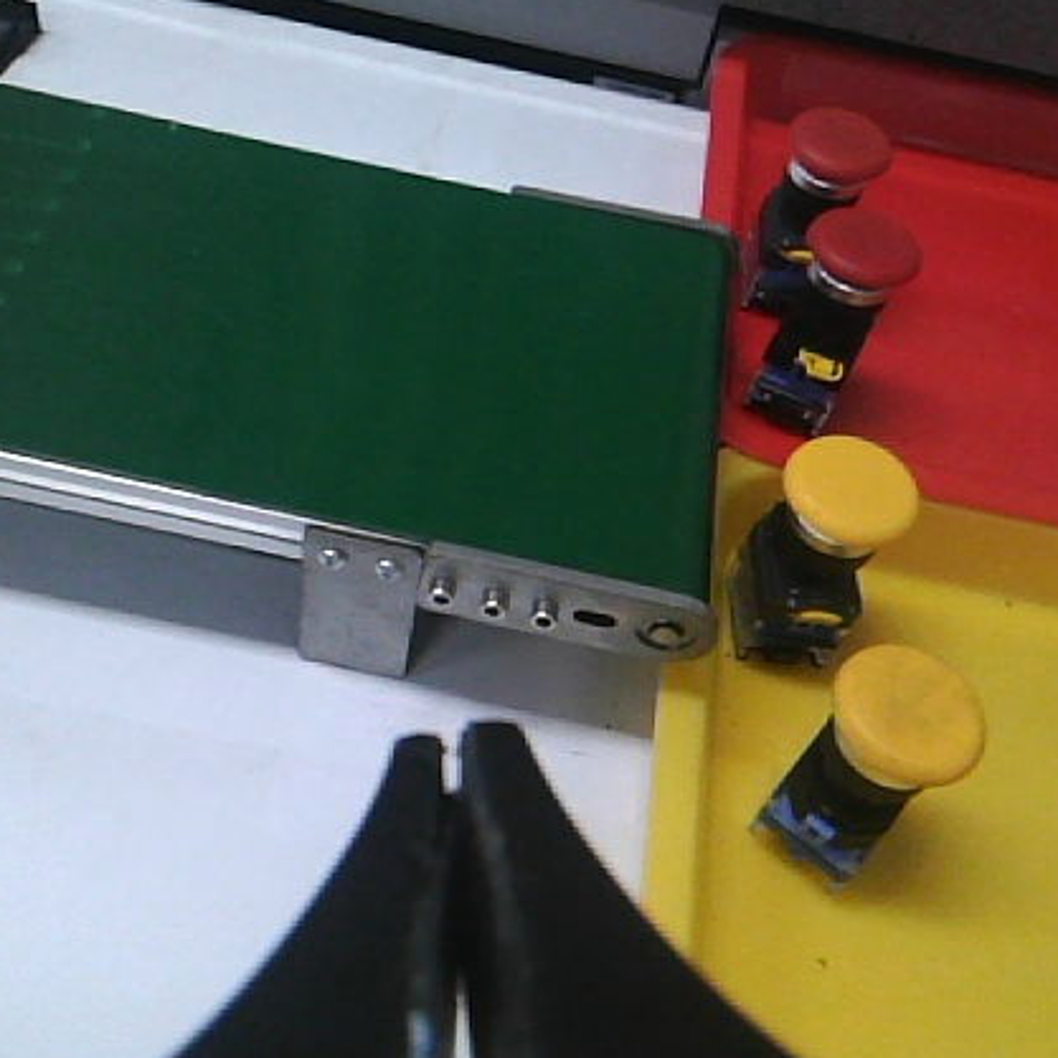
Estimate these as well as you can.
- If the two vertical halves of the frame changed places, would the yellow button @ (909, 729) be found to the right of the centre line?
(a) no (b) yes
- (a)
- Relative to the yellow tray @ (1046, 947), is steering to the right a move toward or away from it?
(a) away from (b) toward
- (b)
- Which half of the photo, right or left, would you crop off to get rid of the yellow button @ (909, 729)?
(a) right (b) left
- (a)
